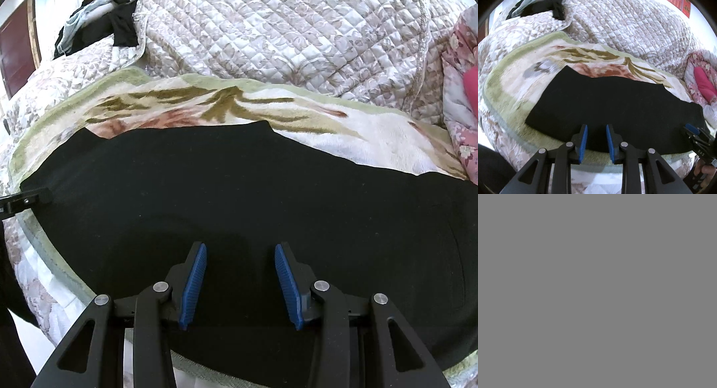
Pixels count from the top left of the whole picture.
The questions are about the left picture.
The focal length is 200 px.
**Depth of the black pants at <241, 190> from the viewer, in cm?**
Roughly 16.6 cm.

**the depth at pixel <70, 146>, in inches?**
Roughly 9.7 in.

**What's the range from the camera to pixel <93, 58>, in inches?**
Roughly 14.5 in.

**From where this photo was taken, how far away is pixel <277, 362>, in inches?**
Roughly 3.1 in.

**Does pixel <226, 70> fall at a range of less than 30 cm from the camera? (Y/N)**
N.

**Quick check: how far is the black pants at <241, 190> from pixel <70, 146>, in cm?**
Roughly 30.0 cm.

